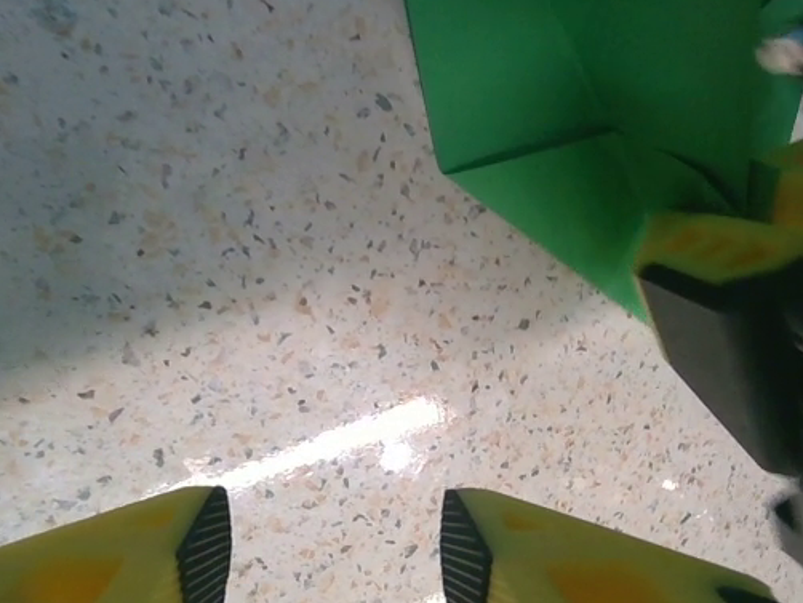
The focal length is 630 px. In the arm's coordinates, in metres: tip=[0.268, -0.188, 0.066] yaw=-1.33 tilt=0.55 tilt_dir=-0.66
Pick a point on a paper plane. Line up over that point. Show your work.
Paper plane: pixel (567, 35)
Going straight down, the gripper lands at: (228, 405)
Offset right in the picture ~ 0.093 m
Offset up in the picture ~ 0.090 m
Picture right, in the arm's axes = (cos(yaw), sin(yaw)) = (cos(-1.33), sin(-1.33)) = (0.238, -0.971)
Picture up, in the arm's axes = (-sin(yaw), cos(yaw)) = (0.971, 0.238)
Move = offset right * picture right + offset up * picture up = 0.093 * (0.238, -0.971) + 0.090 * (0.971, 0.238) = (0.110, -0.069) m
New position = tip + move = (0.268, -0.188) + (0.110, -0.069) = (0.378, -0.257) m
Distance to move = sqrt(0.110**2 + (-0.069)**2) = 0.130 m
Lined up before the move (within 0.02 m)? 0.130 >= 0.02, so no
